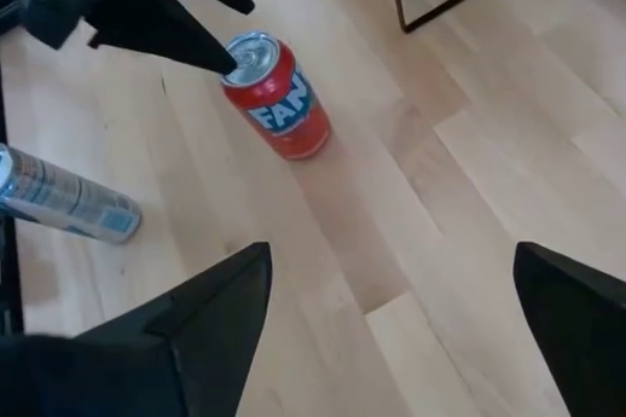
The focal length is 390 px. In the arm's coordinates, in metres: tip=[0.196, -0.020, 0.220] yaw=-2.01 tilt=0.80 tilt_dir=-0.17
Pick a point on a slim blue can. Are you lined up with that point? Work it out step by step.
Slim blue can: pixel (51, 193)
Spot straight below the gripper: (446, 331)
Gap right in the image ≈ -0.311 m
Gap up in the image ≈ 0.105 m
Image right, in the arm's axes = (cos(yaw), sin(yaw)) = (cos(-2.01), sin(-2.01)) = (-0.425, -0.905)
Image up, in the arm's axes = (-sin(yaw), cos(yaw)) = (0.905, -0.425)
Move = gap right × image right + gap up × image up = -0.311 × (-0.425, -0.905) + 0.105 × (0.905, -0.425) = (0.227, 0.237) m
New position = tip + move = (0.196, -0.020) + (0.227, 0.237) = (0.423, 0.217) m
Distance to move = √(0.227² + 0.237²) = 0.328 m
Lined up (within 0.02 m)? 0.328 ≥ 0.02, so no
